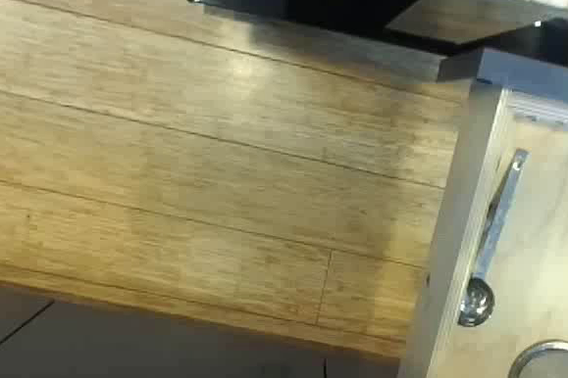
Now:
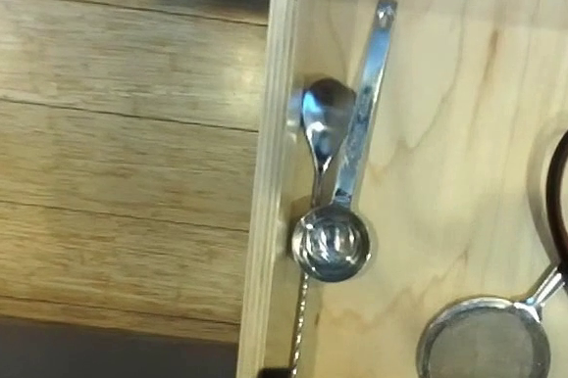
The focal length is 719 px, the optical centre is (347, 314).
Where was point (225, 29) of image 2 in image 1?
[301, 74]
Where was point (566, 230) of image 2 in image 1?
out of view
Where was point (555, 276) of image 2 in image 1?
out of view
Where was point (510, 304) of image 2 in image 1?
out of view
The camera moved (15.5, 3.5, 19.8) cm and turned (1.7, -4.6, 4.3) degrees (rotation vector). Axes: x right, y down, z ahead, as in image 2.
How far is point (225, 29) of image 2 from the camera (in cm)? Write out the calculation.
In image 1: (301, 74)
Lens distortion: small
Without the rotation = (301, 74) rotated by (-1.7, 4.6, -4.3) degrees = (342, 100)
Disparity in x = 342 - 225 = 117 px
Pixels from centre = 342 - 347 = -5 px
Depth = (focal length × move right - pixels from centre × move ahead) / disparity = (719 × 15.5 - (-5) × 19.8) / 117 = (11144.5 - (-99)) / 117 = 11243.5 / 117 = 96.1 cm
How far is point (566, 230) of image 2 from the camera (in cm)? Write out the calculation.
In image 1: out of view, so can't triangulate
Depth by eye ≈ 39.1 cm
